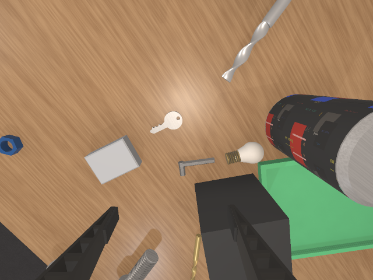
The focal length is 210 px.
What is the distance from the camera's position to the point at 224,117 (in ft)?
0.79

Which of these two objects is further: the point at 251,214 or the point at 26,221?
the point at 26,221

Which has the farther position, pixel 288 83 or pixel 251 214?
pixel 288 83

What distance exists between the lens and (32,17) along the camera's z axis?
21.0 centimetres

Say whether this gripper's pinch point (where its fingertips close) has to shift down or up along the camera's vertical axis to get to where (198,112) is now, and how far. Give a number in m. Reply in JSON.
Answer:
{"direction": "up", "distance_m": 0.077}

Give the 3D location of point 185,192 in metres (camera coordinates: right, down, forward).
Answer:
(-0.001, 0.064, 0.262)

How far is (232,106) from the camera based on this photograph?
237 millimetres

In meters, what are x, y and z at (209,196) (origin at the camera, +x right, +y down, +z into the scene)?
(0.024, 0.059, 0.224)

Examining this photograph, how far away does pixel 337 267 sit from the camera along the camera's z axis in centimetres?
29.7

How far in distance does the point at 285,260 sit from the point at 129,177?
179 millimetres

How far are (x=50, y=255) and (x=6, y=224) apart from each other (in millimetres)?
66

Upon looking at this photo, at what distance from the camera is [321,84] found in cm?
23.3

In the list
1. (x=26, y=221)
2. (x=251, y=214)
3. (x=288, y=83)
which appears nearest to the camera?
(x=251, y=214)

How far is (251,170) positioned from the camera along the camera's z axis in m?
0.26

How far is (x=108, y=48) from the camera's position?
21.9 cm

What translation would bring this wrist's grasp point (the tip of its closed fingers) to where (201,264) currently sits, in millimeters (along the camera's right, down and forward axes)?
(30, 122, 152)

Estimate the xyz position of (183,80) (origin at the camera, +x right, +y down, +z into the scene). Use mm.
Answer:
(-3, -64, 228)

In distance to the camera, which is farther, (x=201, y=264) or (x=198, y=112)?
(x=201, y=264)

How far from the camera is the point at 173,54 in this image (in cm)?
22.2

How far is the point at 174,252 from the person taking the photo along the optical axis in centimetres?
28.5

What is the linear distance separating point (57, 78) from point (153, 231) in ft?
0.69

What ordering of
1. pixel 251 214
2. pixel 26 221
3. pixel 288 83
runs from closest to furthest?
pixel 251 214 < pixel 288 83 < pixel 26 221

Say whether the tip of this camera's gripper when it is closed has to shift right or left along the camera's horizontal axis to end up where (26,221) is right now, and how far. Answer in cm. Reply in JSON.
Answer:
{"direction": "left", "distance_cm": 19.1}

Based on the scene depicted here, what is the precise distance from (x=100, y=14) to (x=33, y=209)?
23.8 cm

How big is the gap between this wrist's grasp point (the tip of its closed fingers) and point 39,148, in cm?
19.3

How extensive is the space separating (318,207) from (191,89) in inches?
8.48

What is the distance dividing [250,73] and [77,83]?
7.22 inches
